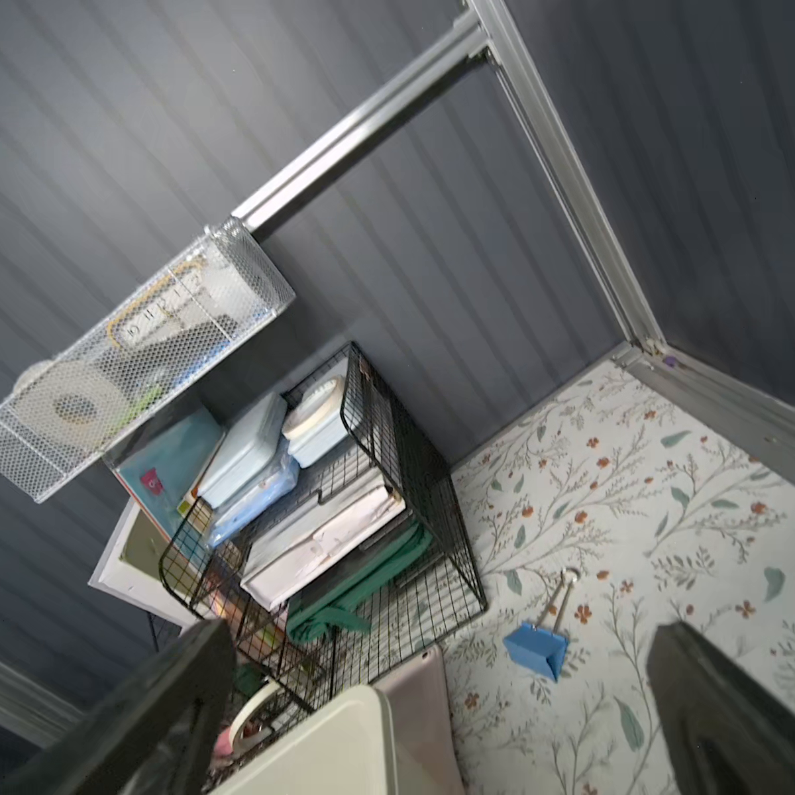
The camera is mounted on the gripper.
The left/right gap between the gripper fingers and the blue binder clip measures 8.0 cm right.
To be level with the blue binder clip, the gripper must still advance 19.5 cm.
